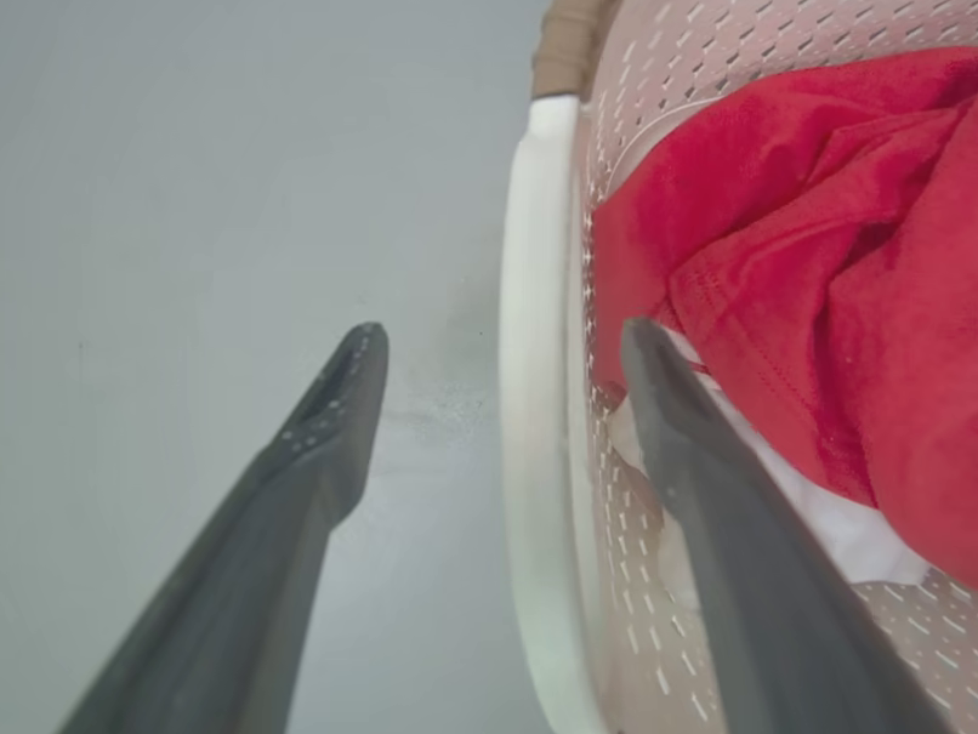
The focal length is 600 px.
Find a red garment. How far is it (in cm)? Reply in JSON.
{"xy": [926, 232], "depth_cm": 16.8}
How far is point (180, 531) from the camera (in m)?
0.27
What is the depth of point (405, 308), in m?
0.27
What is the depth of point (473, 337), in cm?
25.7
